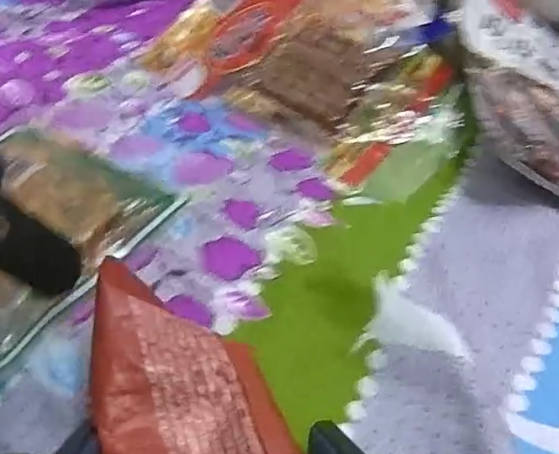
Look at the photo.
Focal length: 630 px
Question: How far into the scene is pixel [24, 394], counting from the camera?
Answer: 6.7 inches

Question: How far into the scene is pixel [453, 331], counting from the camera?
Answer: 7.8 inches

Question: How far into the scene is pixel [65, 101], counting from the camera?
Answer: 11.5 inches

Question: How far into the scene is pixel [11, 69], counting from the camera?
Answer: 12.1 inches

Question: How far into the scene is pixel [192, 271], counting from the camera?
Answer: 8.5 inches

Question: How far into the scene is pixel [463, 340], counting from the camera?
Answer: 8.4 inches

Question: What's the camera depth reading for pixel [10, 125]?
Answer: 10.7 inches

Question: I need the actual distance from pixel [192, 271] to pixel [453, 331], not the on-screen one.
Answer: 3.6 inches

